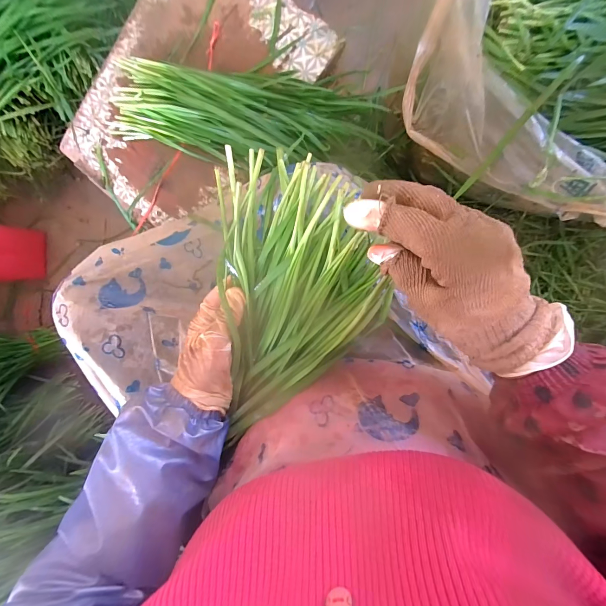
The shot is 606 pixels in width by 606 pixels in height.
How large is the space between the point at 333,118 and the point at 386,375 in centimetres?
39.7

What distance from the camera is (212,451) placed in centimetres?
27.3

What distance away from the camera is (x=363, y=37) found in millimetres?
689

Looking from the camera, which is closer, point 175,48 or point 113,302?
point 113,302

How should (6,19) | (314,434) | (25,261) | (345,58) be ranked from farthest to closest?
1. (25,261)
2. (345,58)
3. (6,19)
4. (314,434)

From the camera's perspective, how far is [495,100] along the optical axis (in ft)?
1.220

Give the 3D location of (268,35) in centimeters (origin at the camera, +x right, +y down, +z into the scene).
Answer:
(-5.2, -41.0, 47.6)

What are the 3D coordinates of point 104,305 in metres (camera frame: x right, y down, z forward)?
(-0.238, 0.003, 0.370)

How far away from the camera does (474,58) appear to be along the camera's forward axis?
0.359m

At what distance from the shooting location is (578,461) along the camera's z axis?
20.2 cm

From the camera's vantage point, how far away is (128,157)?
1.756 feet

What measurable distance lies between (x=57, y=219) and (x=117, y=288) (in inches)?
26.17

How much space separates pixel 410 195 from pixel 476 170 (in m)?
0.262

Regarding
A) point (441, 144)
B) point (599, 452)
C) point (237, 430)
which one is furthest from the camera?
point (441, 144)

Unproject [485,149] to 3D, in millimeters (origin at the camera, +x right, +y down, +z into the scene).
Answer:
(229, -194, 390)

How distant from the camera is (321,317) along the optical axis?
283 mm

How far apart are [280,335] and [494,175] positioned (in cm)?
34.5

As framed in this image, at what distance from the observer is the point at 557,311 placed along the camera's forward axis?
215 millimetres

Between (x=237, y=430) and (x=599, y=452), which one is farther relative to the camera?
(x=237, y=430)

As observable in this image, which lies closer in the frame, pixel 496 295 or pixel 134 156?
pixel 496 295

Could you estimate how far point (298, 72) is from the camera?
0.476m

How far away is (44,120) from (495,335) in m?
0.909

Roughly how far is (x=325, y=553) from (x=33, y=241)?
101.6cm
